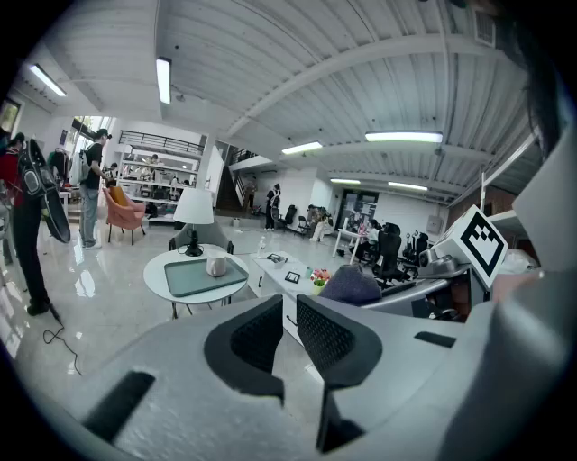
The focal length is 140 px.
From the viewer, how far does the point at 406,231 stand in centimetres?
392.6

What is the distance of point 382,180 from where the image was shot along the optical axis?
387.2 cm

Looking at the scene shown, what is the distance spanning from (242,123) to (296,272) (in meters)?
3.367

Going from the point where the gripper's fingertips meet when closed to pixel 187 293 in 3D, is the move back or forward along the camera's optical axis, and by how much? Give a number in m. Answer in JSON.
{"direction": "forward", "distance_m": 0.272}

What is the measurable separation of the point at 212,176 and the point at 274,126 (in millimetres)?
3422

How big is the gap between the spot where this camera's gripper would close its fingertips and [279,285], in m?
1.014

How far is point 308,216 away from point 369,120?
3553 mm

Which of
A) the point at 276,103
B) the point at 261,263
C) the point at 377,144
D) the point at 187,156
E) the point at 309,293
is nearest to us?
the point at 309,293

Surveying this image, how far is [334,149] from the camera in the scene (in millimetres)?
3090

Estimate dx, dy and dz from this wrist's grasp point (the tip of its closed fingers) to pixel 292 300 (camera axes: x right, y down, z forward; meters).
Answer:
(0.025, 0.492, 0.860)

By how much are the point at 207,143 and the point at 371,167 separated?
485.9 centimetres

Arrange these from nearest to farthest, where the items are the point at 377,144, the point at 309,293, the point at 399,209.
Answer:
the point at 309,293
the point at 377,144
the point at 399,209

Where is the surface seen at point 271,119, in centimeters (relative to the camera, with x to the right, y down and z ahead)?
(-34.9, -235.0, 244.3)

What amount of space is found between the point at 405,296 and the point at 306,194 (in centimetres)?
511.6

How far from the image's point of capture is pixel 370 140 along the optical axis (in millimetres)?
1837

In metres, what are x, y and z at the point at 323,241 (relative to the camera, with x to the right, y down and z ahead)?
(1.238, 0.454, 4.731)

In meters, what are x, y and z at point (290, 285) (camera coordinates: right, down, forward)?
(0.020, 0.448, 1.023)

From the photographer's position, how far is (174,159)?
2.807 m

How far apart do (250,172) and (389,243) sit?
18.555 ft

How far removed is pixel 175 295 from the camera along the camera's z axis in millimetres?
352

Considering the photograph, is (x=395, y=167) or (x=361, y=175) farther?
(x=361, y=175)

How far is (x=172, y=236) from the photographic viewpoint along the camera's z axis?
224.6 centimetres

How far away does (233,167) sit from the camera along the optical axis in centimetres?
534.1

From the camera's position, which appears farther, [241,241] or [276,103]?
[241,241]

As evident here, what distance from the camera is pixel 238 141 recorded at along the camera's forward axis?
11.689 ft

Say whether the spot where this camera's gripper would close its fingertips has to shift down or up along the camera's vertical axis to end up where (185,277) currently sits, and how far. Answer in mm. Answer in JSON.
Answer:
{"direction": "down", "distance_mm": 145}

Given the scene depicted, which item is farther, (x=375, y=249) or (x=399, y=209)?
(x=399, y=209)
